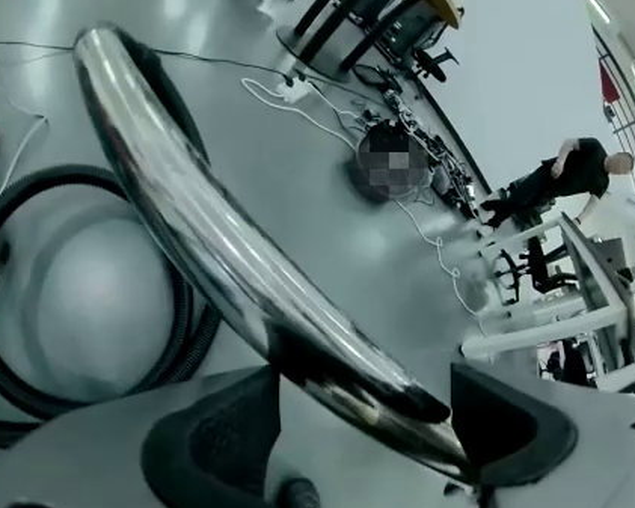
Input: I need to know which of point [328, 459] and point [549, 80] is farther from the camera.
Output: point [549, 80]
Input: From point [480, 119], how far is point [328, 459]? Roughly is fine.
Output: 4059 millimeters
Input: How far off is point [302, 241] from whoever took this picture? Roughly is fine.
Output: 674 millimeters
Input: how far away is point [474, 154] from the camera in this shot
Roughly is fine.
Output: 2853 millimeters
